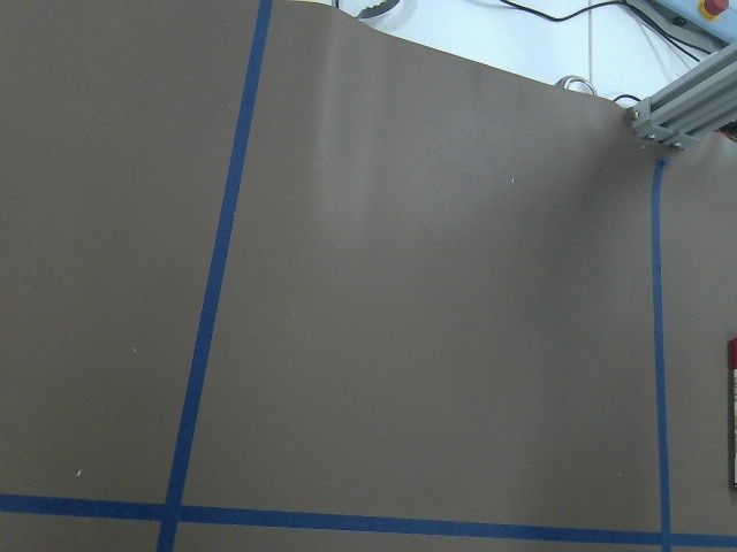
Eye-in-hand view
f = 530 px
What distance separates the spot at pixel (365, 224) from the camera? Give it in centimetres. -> 42.5
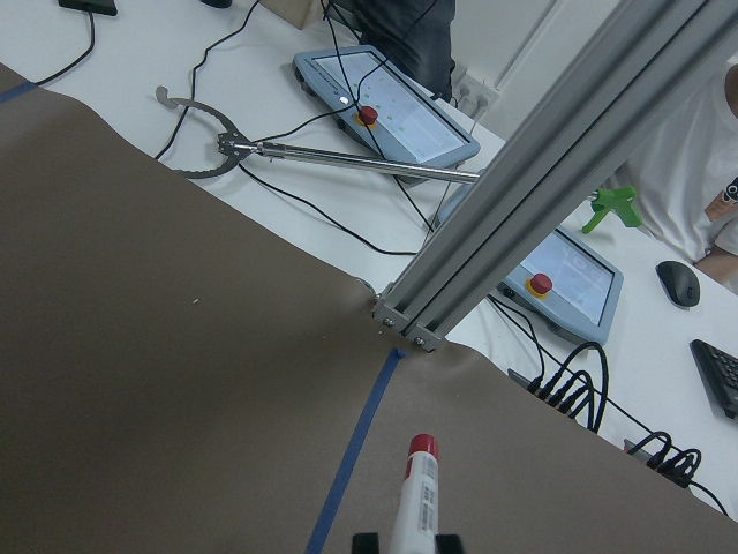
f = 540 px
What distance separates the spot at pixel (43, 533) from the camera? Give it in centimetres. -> 28.3
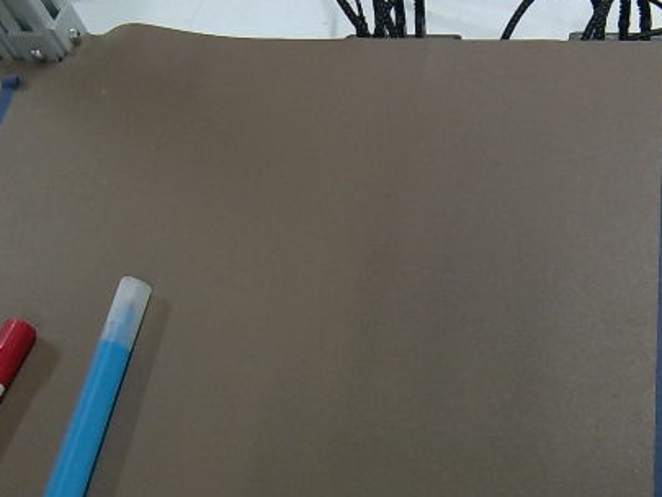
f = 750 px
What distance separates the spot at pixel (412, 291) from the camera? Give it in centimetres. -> 35.4
